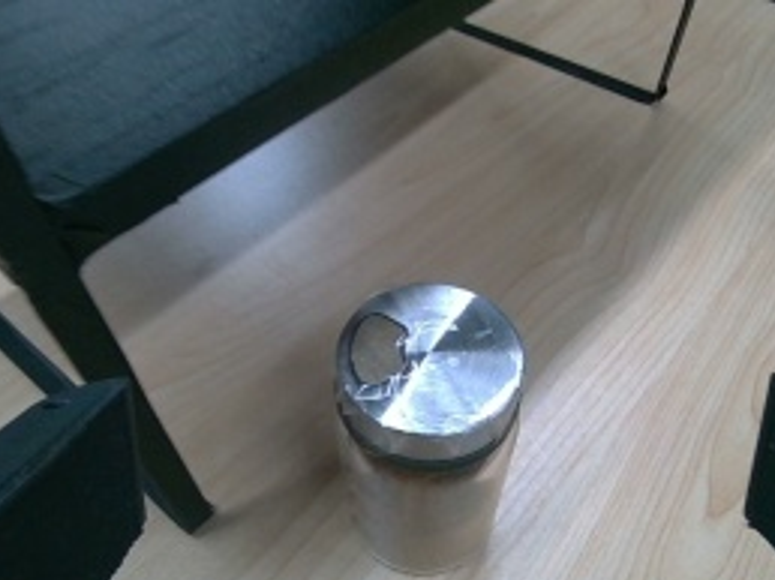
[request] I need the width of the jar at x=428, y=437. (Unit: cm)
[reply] 6.8 centimeters
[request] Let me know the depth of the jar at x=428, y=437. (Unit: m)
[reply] 0.228 meters
